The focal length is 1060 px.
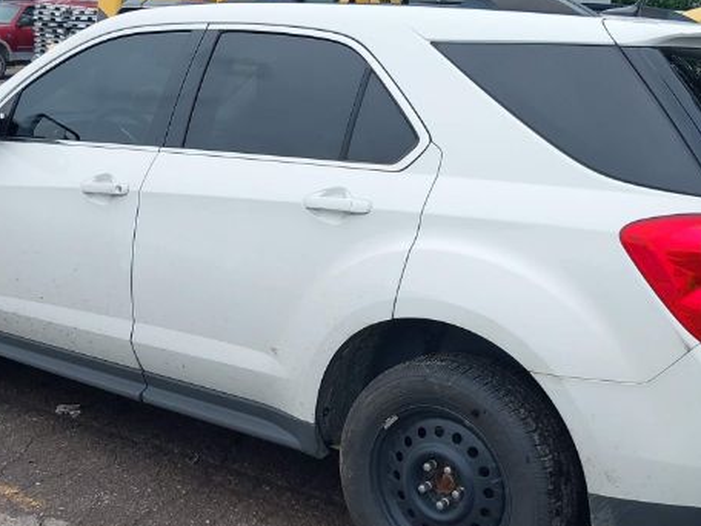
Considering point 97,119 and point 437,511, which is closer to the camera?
point 437,511

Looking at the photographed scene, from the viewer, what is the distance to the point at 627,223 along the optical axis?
284 cm

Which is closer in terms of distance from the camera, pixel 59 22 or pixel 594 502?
pixel 594 502

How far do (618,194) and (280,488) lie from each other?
74.6 inches

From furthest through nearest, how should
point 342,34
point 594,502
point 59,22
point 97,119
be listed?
1. point 59,22
2. point 97,119
3. point 342,34
4. point 594,502

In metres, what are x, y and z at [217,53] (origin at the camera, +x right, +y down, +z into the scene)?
(-0.48, -0.76, 3.90)

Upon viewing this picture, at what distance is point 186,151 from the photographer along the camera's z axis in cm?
384

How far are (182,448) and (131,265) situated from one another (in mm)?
959

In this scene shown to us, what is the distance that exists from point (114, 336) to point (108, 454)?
0.63m

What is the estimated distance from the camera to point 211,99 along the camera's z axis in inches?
152

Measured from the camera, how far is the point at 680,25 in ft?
10.9

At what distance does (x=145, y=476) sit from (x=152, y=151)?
1.27 m

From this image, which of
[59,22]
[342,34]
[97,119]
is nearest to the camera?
[342,34]

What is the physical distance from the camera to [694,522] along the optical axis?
112 inches

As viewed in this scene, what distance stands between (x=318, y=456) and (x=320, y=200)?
0.88 metres

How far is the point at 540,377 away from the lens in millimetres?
2926

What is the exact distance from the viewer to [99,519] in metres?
3.80

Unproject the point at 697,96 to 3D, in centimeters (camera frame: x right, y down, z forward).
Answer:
(100, -48, 304)

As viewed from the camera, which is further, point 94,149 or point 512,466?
point 94,149

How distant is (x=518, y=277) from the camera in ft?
9.70

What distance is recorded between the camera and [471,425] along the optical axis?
3087mm

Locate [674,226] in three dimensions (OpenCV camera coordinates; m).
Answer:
(0.86, -0.10, 2.79)

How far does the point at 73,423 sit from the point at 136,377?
2.64ft
